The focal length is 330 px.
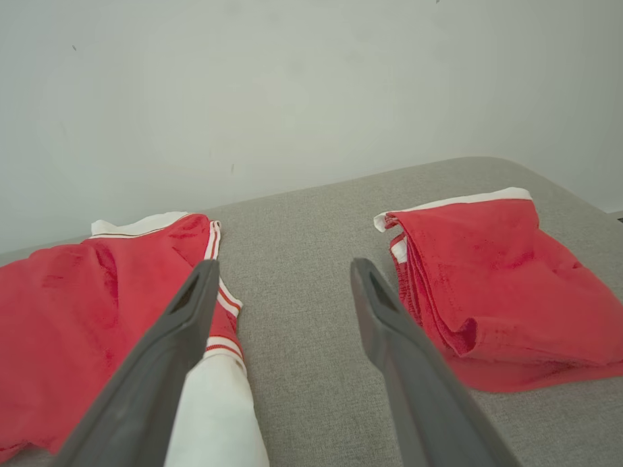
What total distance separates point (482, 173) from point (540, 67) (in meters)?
0.279

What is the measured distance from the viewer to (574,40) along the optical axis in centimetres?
55.1

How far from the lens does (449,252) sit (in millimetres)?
229

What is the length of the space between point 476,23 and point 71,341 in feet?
2.212

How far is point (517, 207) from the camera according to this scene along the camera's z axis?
28.1 centimetres

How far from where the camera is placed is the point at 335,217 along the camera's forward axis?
38.4cm

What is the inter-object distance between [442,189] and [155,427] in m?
0.414

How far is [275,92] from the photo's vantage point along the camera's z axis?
21.31 inches

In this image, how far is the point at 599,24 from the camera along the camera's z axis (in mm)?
541

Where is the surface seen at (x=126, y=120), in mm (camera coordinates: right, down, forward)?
(-309, -189, 533)

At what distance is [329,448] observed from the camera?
0.196m

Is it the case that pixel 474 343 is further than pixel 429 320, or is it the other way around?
pixel 429 320

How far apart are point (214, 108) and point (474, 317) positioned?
1.662 ft

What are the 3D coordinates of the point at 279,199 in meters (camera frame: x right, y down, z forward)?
(-0.044, -0.047, 0.455)

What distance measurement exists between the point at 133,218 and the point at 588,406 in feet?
2.244

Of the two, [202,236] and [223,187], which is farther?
[223,187]

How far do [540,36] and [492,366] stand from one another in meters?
0.591

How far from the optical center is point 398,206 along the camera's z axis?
38.9 centimetres

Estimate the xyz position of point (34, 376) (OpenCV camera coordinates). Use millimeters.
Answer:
(-208, 108, 232)

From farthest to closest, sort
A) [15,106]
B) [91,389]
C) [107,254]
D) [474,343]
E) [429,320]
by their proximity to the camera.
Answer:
[15,106]
[107,254]
[91,389]
[429,320]
[474,343]

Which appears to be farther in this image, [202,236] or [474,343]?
[202,236]

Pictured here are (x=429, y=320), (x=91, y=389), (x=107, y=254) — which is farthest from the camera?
(x=107, y=254)

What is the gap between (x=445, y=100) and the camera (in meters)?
0.583
